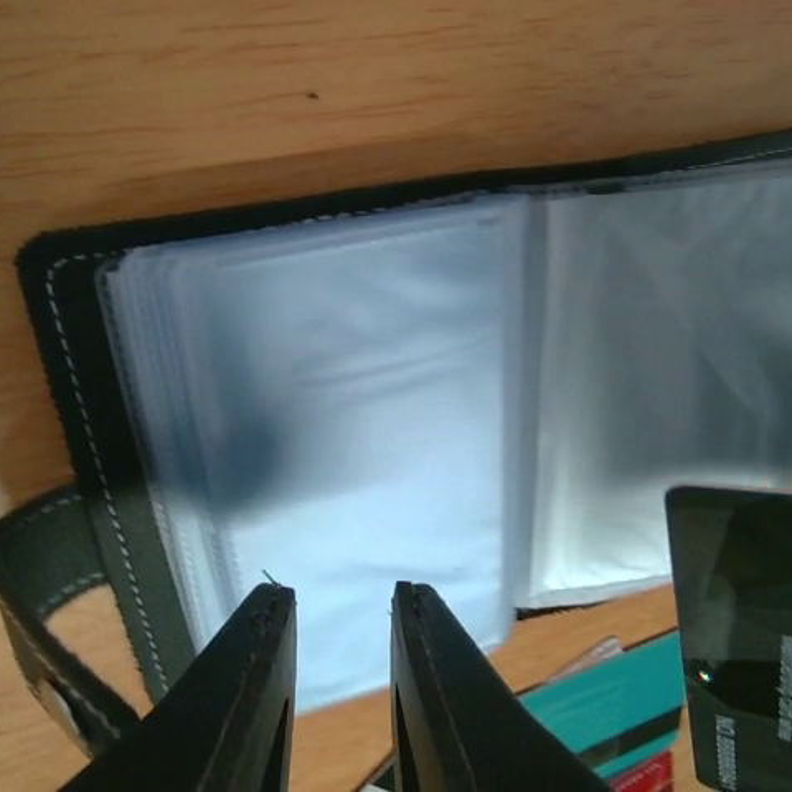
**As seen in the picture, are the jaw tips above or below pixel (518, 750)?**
above

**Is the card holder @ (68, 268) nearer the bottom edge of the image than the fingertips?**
no

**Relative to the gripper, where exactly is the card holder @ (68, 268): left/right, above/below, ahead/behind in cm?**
4.0 cm to the left; 4.8 cm up; 1.9 cm forward

